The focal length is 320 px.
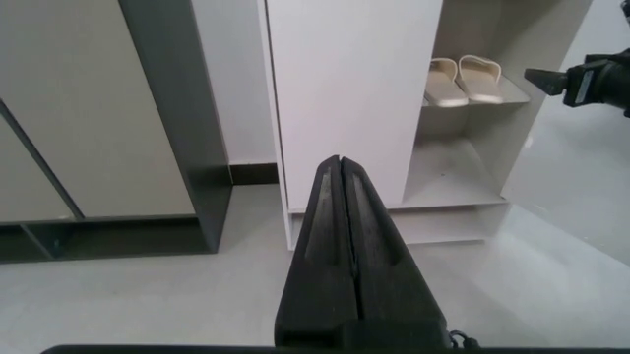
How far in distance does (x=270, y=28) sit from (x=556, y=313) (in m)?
0.828

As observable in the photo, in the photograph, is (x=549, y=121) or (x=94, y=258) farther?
(x=94, y=258)

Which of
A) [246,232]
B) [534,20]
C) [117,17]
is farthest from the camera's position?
[246,232]

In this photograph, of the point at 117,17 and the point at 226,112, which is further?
the point at 226,112

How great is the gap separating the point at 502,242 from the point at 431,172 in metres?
0.270

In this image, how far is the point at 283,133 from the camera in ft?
2.016

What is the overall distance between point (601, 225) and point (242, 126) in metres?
0.854

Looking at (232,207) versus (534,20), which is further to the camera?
(232,207)

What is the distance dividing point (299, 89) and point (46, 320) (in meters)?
0.758

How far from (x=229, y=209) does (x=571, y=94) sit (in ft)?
2.735

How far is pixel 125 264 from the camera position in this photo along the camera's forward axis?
0.822 metres

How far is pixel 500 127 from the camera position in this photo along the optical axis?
2.466ft

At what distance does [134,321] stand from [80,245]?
293 mm

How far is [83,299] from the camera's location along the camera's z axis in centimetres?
75.0

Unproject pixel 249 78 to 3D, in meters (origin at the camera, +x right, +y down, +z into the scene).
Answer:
(-0.168, -0.271, 0.838)

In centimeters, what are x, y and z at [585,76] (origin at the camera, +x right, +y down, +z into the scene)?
(32.4, -12.6, 37.9)

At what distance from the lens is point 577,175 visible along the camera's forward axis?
1.978ft

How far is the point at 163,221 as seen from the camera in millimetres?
887

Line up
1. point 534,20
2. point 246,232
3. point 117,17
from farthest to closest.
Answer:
point 246,232, point 534,20, point 117,17

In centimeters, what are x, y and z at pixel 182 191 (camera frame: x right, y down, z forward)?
(-28.4, 2.1, 69.3)

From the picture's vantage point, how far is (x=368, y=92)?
57.0cm

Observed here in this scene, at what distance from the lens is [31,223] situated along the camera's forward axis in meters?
0.732

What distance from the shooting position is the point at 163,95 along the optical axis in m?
0.577
